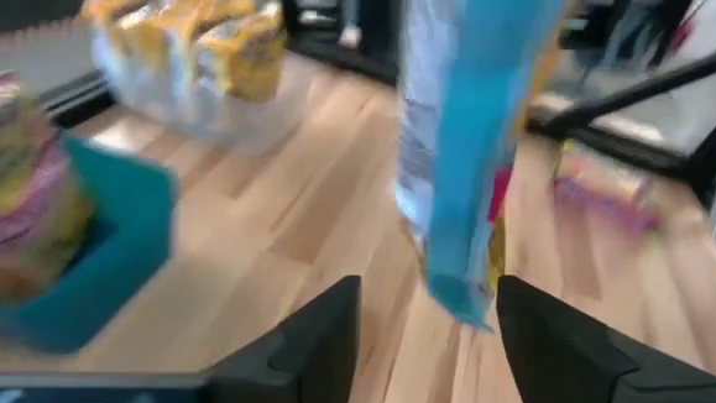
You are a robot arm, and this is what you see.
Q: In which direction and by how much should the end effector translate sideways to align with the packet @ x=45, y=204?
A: 233mm left
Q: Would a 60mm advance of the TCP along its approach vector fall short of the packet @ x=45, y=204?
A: Yes
